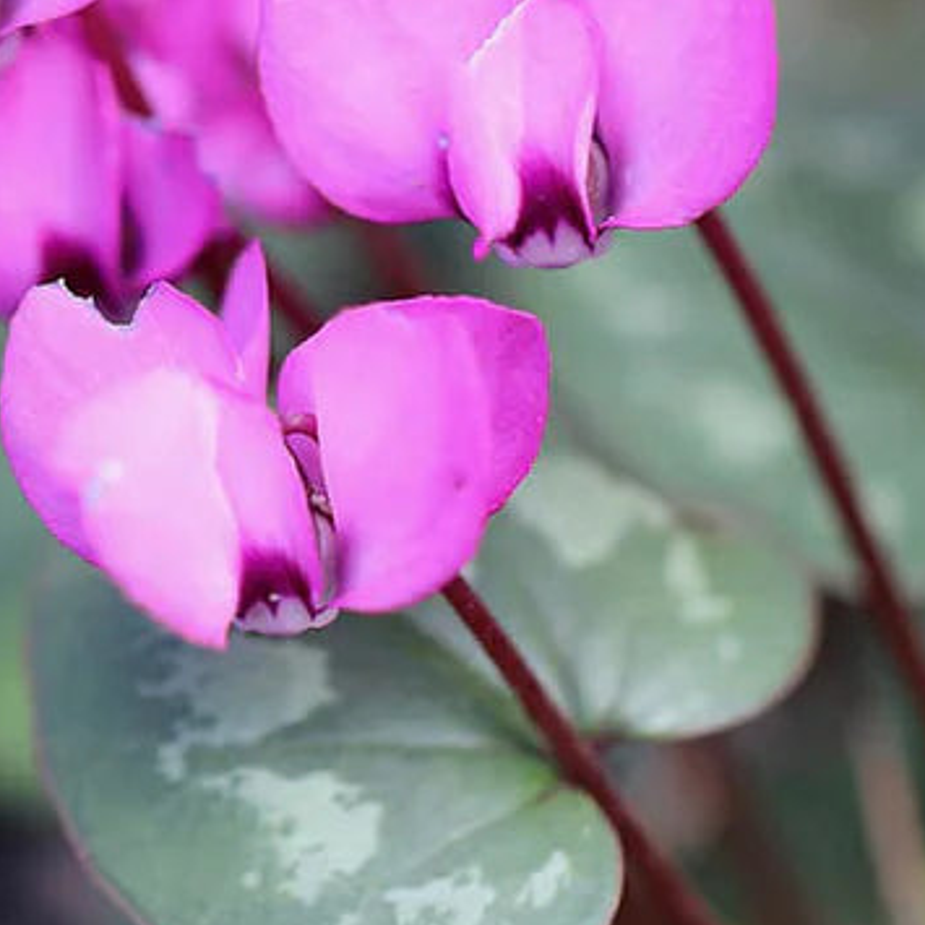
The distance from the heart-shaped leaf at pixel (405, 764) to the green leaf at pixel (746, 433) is 3.1 cm.
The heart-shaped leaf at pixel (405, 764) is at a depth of 16.5 cm.
